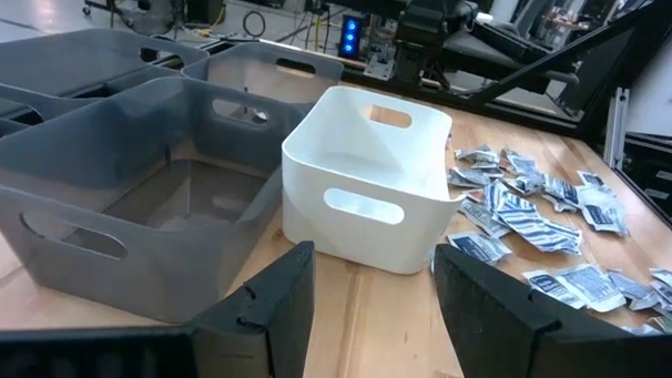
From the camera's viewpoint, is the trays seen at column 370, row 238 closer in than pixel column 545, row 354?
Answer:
nope
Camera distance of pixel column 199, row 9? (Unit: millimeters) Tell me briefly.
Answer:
Around 3528 millimeters.
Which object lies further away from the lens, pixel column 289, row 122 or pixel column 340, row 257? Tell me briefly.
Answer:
Pixel column 289, row 122, I'd say.
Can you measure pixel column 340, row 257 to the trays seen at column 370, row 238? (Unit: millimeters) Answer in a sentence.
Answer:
I get 38 millimeters.
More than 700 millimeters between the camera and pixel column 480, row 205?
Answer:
nope
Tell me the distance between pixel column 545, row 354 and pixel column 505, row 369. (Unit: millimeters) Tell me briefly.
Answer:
Roughly 14 millimeters in a straight line.
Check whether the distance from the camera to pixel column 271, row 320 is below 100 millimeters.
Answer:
yep
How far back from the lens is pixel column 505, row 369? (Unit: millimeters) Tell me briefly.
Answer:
About 67 millimeters.
